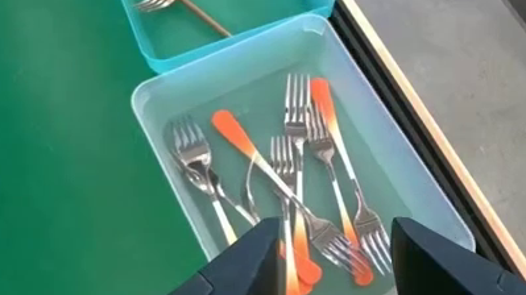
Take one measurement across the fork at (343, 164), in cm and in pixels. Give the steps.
Physical span: about 19.6 cm
Opposite edges: (311, 81), (385, 268)
Span in the image = sqrt((385 - 311)^2 + (268 - 81)^2) = 201 px
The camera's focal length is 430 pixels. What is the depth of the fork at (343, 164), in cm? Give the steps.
Distance = focal length * physical span / span in the image = 430 * 19.6 / 201 = 41.9 cm
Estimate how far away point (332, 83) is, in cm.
43.7
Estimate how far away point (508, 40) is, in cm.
155.8
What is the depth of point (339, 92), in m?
0.43
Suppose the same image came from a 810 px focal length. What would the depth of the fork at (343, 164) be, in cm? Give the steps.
Distance = focal length * physical span / span in the image = 810 * 19.6 / 201 = 79.0 cm
